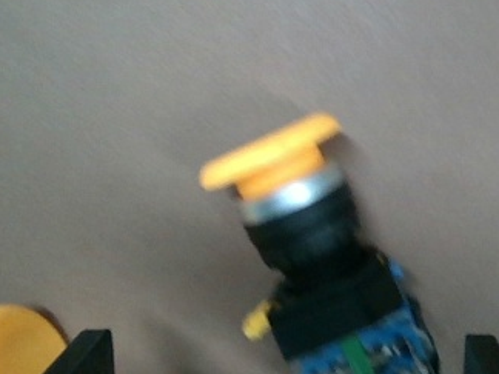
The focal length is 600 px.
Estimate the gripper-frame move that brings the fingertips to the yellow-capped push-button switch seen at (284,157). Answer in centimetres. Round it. 0cm to the left, 6cm up and 2cm back
